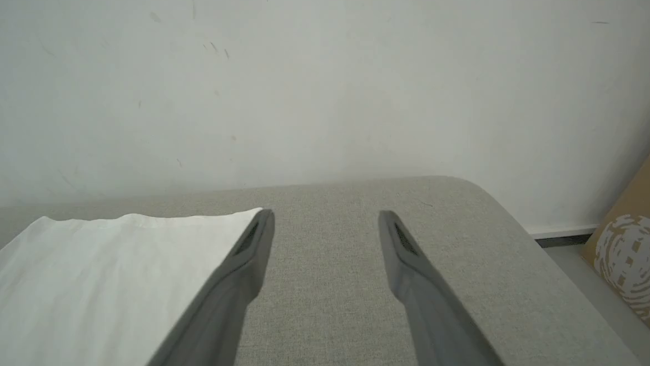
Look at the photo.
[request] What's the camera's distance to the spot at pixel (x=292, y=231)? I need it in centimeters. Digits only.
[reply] 36.1
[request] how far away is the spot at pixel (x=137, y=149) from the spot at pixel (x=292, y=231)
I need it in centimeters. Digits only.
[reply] 40.8
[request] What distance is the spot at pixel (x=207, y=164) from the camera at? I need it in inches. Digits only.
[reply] 22.8
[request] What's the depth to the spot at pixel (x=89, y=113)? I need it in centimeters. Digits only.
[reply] 50.1
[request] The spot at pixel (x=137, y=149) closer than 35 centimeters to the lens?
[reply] No.
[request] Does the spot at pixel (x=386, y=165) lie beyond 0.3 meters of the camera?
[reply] Yes.
